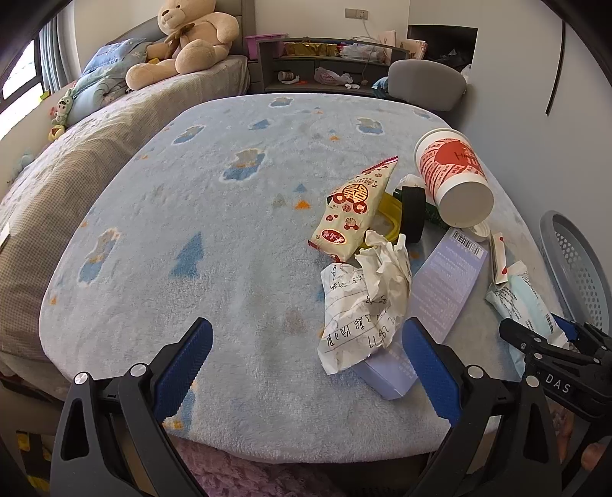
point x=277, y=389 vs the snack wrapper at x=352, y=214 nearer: Point x=277, y=389.
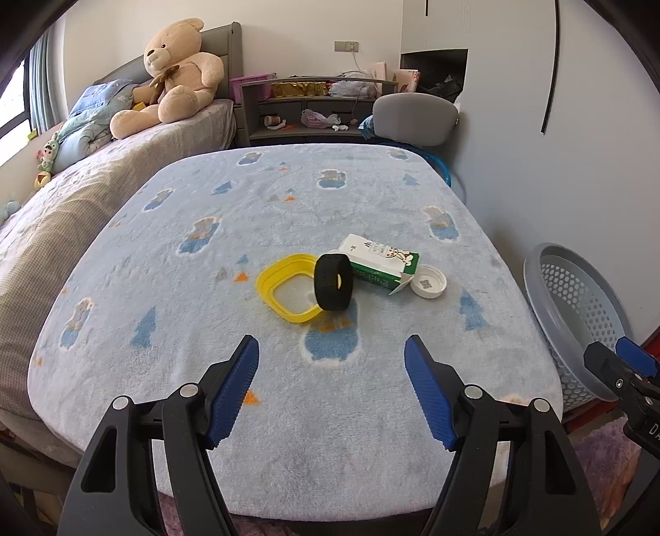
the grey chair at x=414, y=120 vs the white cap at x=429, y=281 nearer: The white cap.
